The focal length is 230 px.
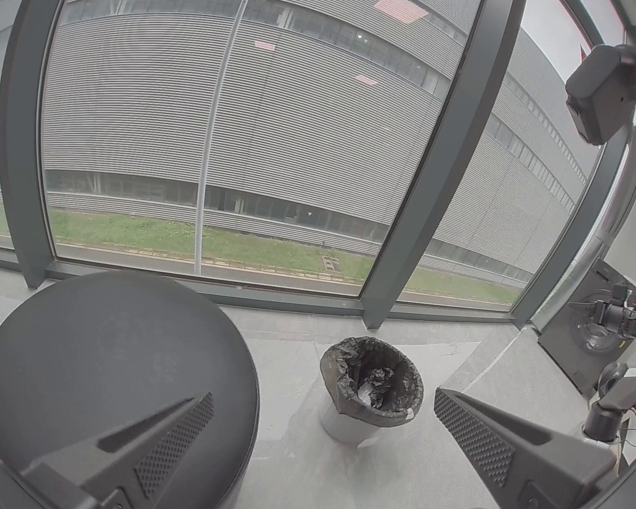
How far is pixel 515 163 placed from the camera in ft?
2.872

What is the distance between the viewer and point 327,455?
1.599ft

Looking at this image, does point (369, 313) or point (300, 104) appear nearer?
point (300, 104)

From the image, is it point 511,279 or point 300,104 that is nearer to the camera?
point 300,104

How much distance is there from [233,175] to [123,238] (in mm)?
493

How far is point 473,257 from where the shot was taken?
113.0 cm

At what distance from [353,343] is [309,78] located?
2.492 feet

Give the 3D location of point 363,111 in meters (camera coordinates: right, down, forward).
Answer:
(0.145, -0.463, 0.692)

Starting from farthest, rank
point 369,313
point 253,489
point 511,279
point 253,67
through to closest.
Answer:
point 511,279
point 369,313
point 253,67
point 253,489

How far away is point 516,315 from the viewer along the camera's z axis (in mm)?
1488

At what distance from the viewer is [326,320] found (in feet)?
3.179

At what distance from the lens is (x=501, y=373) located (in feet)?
3.131

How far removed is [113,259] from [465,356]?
1.679 m

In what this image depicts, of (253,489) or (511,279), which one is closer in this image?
(253,489)

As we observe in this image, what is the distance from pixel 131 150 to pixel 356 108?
0.721 metres

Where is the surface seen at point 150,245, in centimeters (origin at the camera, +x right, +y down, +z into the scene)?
(-62.3, -4.5, 76.6)

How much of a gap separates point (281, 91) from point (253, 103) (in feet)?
0.293

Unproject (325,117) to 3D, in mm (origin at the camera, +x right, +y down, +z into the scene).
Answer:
(21, -431, 682)

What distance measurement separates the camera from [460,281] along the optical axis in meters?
1.206

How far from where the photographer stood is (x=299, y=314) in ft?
3.143

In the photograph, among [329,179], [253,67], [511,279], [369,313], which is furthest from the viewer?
[511,279]

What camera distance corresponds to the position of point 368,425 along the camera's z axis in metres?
0.449

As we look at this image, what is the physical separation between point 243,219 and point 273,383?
1.808ft
